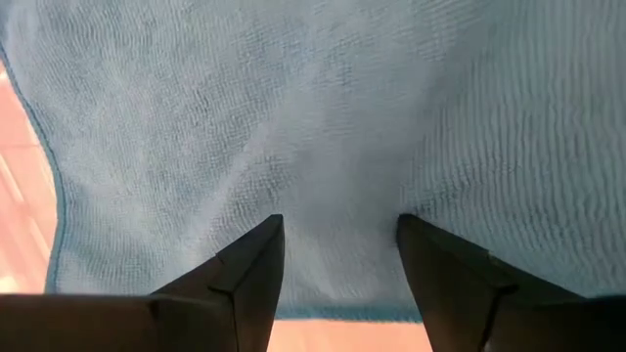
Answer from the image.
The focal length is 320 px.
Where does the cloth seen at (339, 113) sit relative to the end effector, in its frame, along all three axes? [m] left by 0.002; up by 0.040; forward by 0.012
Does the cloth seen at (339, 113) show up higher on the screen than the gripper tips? yes
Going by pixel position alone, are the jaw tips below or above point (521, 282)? above
